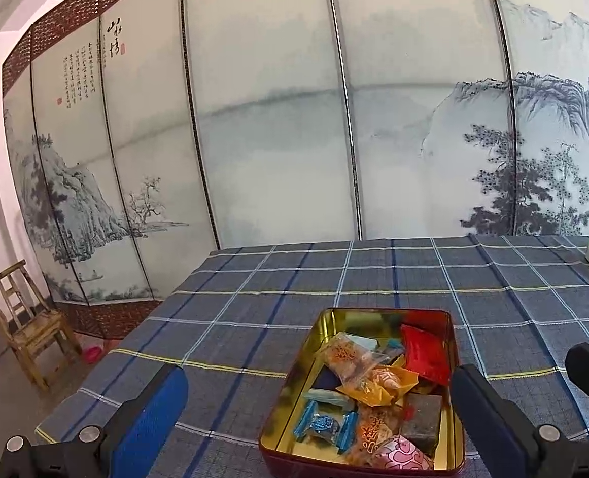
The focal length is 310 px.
Estimate how far from the lens pixel (x=162, y=196) is.
Options: 192.5 centimetres | 112.9 centimetres
112.9 centimetres

the camera and pixel (x=263, y=50) less than 200 centimetres apart?
Options: No | Yes
Yes

Is it pixel (x=123, y=388) or pixel (x=429, y=191) that's farther from the camera?
Options: pixel (x=429, y=191) | pixel (x=123, y=388)
pixel (x=429, y=191)

depth from camera for pixel (x=259, y=13)
Options: 31.7 centimetres | 125.8 centimetres | 50.2 centimetres | 79.5 centimetres
79.5 centimetres

Now determine: pixel (x=248, y=432) or pixel (x=142, y=438), which is farther from the camera?
Options: pixel (x=248, y=432) | pixel (x=142, y=438)
pixel (x=248, y=432)

how far away is pixel (x=429, y=191) from pixel (x=259, y=13)
Options: 226.2 centimetres | 158.0 centimetres | 110.4 centimetres | 77.1 centimetres
77.1 centimetres

how far is pixel (x=123, y=388) from pixel (x=263, y=50) in real life
Options: 196.7 centimetres | 93.3 centimetres
93.3 centimetres

